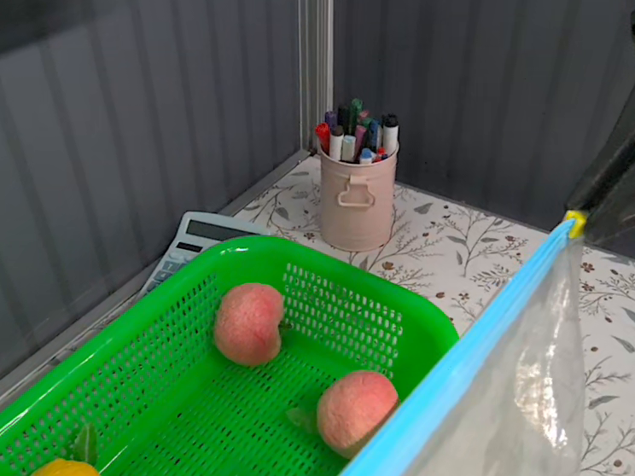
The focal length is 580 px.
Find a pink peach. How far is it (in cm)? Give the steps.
Position in the image: (253, 304)
Opposite edges: (215, 321), (279, 327)
Size in the image = sqrt((279 - 215)^2 + (327 - 321)^2) = 64 px
Physical size ≈ 6.0 cm
Distance = focal length * physical size / size in the image = 580 * 6.0 / 64 = 54.4 cm
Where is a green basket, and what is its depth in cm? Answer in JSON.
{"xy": [208, 461], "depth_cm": 50.6}
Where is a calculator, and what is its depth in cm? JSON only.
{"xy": [196, 229], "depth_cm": 70.4}
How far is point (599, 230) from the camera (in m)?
0.24
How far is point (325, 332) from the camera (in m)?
0.57
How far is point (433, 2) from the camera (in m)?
0.73
